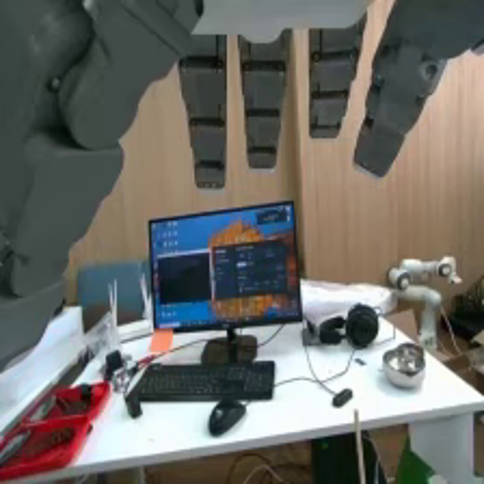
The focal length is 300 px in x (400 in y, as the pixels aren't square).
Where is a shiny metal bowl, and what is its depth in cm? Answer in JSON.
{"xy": [405, 366], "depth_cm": 81.1}
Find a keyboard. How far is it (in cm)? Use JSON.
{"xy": [232, 381], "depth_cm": 90.5}
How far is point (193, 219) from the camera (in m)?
1.10
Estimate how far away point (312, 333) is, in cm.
113.5
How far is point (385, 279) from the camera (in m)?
2.60
